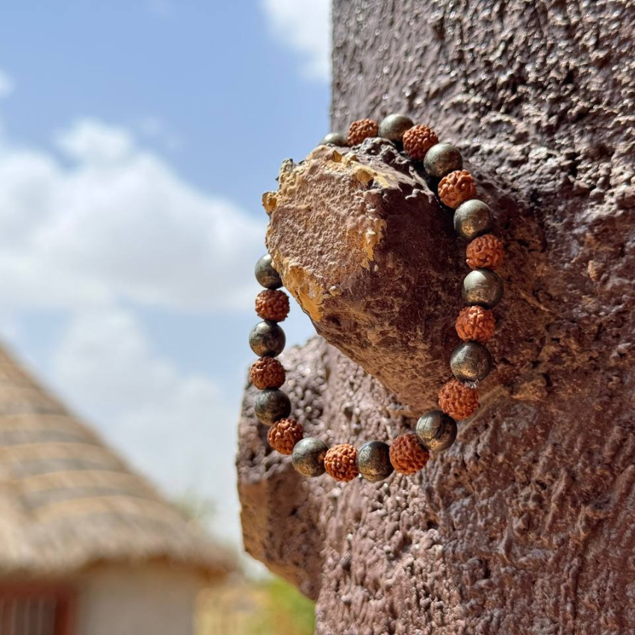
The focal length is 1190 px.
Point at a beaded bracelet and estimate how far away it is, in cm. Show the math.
Position in the image: (468, 326)
Endpoints: (333, 476), (459, 153)
Span in pixels = √((459 - 333)² + (476 - 153)²) = 347 px
Physical span ≈ 7.0 cm
Depth = focal length × physical span / span in pixels = 1190 × 7.0 / 347 = 24.0 cm
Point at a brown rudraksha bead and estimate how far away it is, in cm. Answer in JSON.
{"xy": [408, 454], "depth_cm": 23.8}
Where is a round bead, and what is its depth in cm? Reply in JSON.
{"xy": [471, 361], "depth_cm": 22.5}
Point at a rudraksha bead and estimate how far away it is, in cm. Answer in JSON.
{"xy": [341, 462], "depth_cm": 24.8}
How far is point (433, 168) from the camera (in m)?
0.236
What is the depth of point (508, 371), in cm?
23.5
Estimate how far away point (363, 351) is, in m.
0.239
